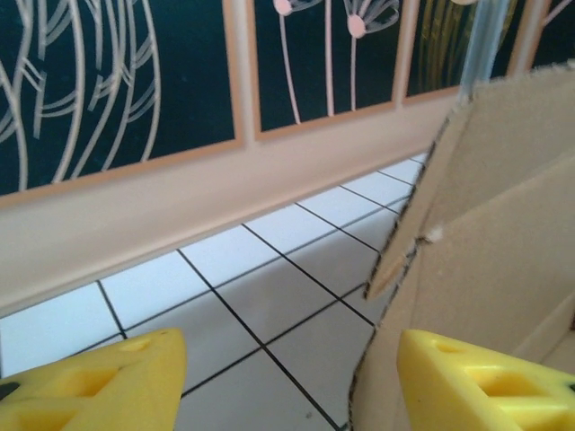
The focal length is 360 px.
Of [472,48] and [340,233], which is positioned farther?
[472,48]

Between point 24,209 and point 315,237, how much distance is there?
1.115 ft

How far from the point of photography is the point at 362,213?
0.541m

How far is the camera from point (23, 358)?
32.4 cm

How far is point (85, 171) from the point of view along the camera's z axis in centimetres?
40.0

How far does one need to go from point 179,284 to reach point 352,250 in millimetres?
217

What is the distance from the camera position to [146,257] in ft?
1.487

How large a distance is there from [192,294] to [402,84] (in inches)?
21.97

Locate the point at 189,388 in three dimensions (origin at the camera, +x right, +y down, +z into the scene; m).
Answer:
(-0.081, 0.143, 0.295)

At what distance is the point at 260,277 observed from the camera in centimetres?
41.6

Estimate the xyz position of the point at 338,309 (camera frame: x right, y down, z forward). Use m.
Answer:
(0.055, 0.095, 0.369)

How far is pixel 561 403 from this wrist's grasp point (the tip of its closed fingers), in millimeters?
57

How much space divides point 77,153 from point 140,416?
393 millimetres

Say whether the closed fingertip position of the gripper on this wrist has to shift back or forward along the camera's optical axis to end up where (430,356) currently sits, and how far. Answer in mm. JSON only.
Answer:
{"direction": "back", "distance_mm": 18}

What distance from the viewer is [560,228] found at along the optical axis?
0.204 meters

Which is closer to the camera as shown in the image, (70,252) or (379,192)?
(70,252)

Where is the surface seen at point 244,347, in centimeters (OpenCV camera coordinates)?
(-3.8, 12.1, 33.1)

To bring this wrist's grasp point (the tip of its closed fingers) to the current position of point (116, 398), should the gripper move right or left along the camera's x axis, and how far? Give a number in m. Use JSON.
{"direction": "left", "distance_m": 0.031}

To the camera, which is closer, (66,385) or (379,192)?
(66,385)

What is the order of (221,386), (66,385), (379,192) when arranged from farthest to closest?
(379,192) → (221,386) → (66,385)

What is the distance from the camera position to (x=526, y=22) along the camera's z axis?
71.6 centimetres

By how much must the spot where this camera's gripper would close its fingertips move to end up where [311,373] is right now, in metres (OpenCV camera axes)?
(0.021, 0.101, 0.211)

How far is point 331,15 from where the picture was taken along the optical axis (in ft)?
1.716

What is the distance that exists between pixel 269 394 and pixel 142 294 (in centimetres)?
19.1

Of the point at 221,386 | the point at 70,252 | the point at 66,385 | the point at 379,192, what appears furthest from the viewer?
the point at 379,192

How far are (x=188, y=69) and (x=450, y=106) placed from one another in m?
0.645

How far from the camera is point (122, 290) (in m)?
0.400
